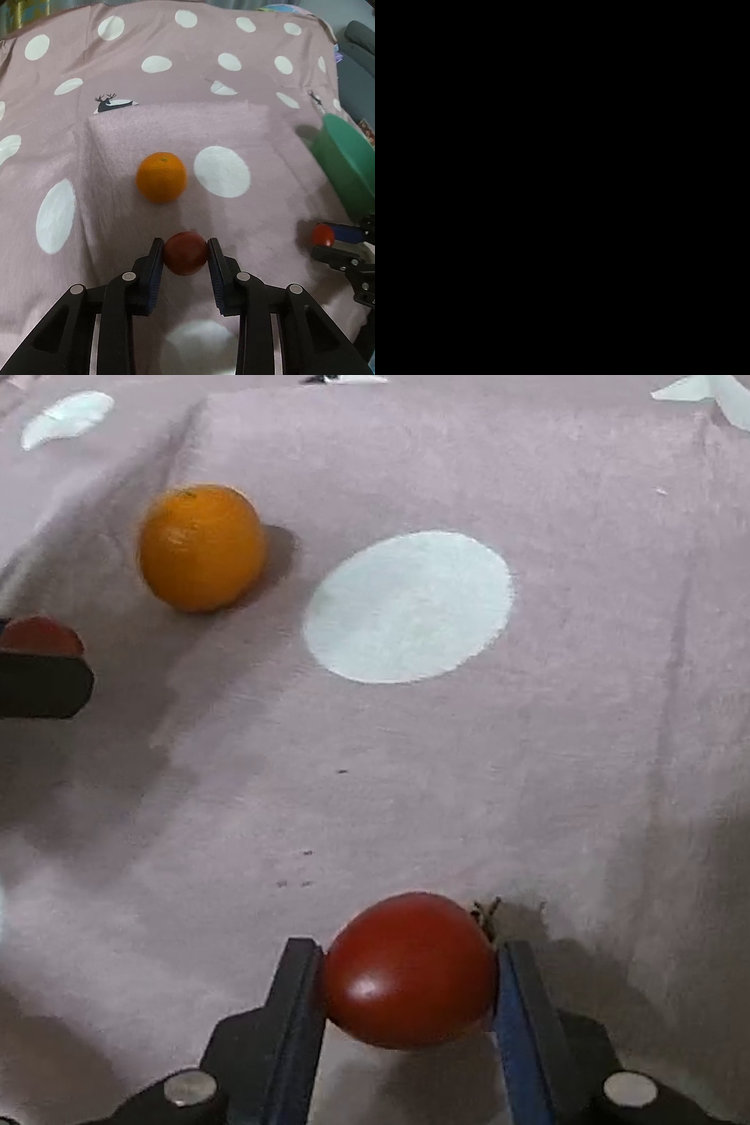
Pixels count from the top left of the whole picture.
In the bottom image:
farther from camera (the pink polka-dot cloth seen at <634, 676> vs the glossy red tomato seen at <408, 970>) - the pink polka-dot cloth
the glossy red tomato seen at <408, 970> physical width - 2.9 cm
